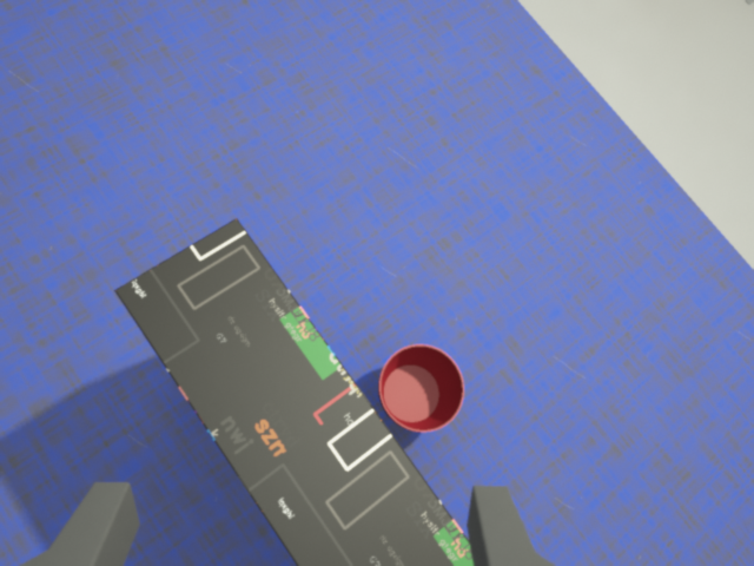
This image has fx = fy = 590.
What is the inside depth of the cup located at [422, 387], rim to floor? about 3.4 centimeters
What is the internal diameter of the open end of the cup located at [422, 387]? about 5.4 centimeters
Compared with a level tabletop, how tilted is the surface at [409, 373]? about 0°
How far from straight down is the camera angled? about 19°
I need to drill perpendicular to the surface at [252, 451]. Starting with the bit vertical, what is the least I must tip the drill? about 0°
